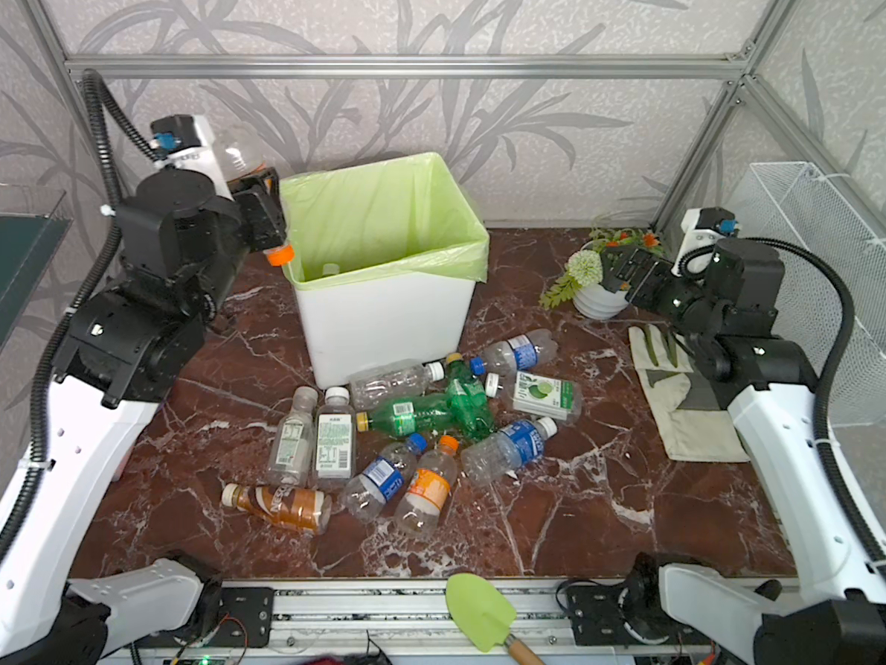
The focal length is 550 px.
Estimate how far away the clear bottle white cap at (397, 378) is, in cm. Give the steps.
Physical span ≈ 17.4 cm
Edges: (349, 393), (445, 364)
Span in pixels = √((445 - 349)² + (393 - 364)²) = 100 px
Depth = focal length × physical span / span in pixels = 550 × 17.4 / 100 = 95.7 cm
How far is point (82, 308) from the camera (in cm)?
40.9
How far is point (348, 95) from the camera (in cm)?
104.2
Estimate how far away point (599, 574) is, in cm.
79.2
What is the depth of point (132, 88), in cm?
101.9
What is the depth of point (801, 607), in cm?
40.4
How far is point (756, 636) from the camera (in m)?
0.454
